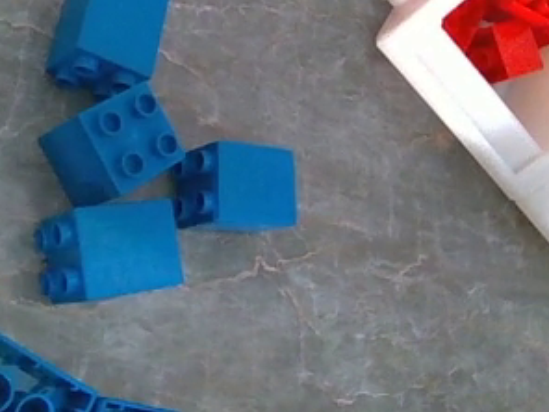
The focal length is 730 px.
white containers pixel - x=460, y=95
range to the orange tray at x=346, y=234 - no orange tray in view
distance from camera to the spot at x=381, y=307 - 37cm
